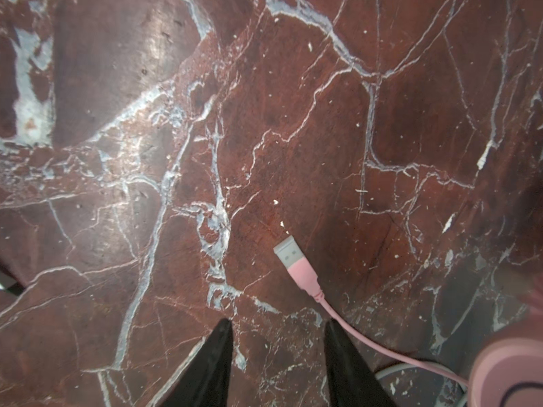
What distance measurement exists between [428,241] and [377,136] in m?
0.090

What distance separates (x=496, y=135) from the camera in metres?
0.166

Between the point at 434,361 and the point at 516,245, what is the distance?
0.117m

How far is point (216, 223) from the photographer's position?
5.86 inches

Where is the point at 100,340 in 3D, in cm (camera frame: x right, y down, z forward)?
(-11.1, 8.3, 15.3)

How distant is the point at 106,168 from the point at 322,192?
0.432 ft

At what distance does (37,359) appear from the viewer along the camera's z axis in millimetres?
150

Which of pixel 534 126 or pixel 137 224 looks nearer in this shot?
pixel 137 224

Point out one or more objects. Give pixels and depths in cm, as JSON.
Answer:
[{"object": "bench", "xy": [97, 176], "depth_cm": 13.4}]

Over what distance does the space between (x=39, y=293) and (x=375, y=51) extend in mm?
248

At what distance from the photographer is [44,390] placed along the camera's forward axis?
155 millimetres

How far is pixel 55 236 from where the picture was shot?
137 mm

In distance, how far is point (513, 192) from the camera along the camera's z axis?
0.586 ft

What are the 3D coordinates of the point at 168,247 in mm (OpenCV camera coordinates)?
(-65, 26, 148)

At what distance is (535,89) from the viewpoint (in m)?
0.163

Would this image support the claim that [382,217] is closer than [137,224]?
No

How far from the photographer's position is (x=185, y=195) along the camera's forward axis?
0.143 meters
